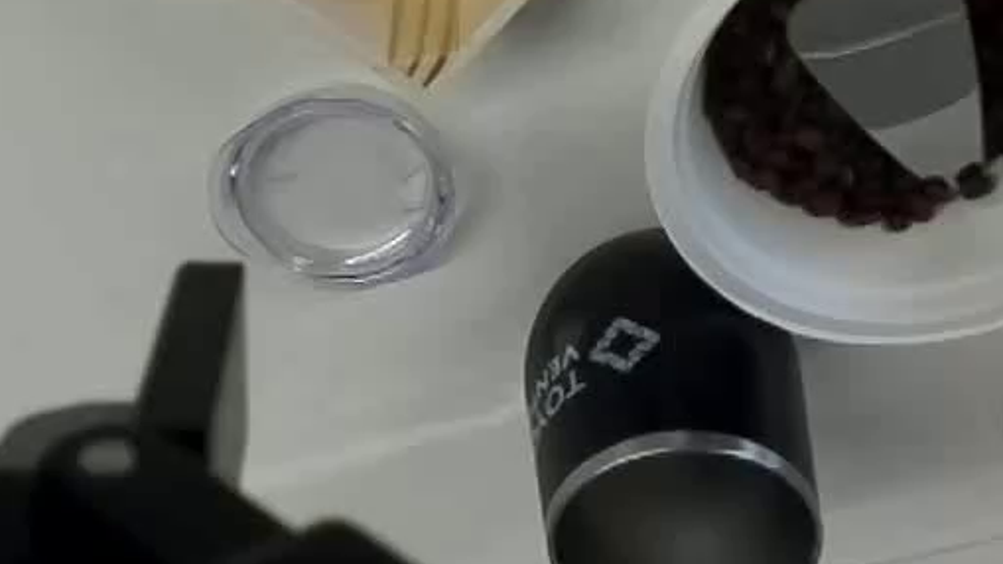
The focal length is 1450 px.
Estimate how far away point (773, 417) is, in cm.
42.0
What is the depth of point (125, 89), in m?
0.48
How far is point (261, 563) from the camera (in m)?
0.10
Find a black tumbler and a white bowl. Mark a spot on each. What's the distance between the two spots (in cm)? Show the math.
Black tumbler: at (665, 379), depth ≈ 42.2 cm
White bowl: at (858, 286), depth ≈ 45.6 cm
Offset across the image ≈ 7.2 cm
Depth offset = 45.6 - 42.2 = 3.4 cm
Straight-line distance = sqrt(offset across the image^2 + depth offset^2) = sqrt(7.2^2 + 3.4^2) = 8.0 cm
